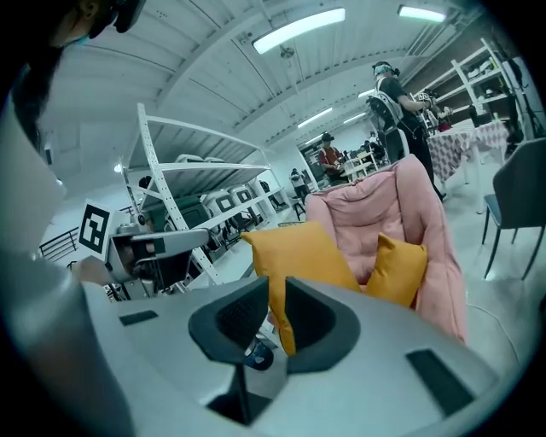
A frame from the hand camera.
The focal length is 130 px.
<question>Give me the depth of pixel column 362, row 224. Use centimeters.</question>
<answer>58.1 cm.</answer>
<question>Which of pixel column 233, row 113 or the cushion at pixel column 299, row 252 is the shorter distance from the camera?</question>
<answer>The cushion at pixel column 299, row 252.</answer>
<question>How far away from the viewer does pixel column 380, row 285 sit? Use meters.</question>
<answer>0.274 m.</answer>
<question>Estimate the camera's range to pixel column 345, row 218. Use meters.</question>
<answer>0.630 m.</answer>
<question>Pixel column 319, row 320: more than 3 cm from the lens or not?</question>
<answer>Yes.</answer>
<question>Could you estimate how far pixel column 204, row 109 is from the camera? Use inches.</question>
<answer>66.9 in.</answer>
